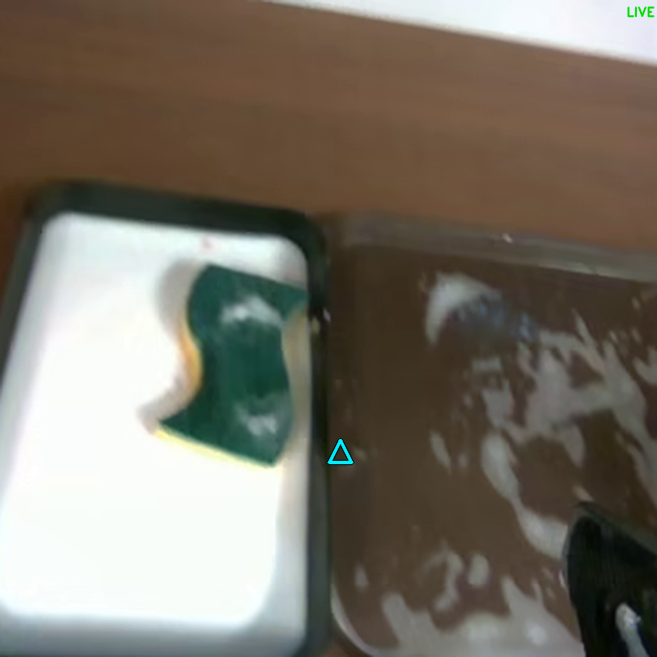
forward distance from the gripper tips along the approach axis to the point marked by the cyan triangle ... 21.8 centimeters
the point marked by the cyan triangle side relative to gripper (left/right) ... Right
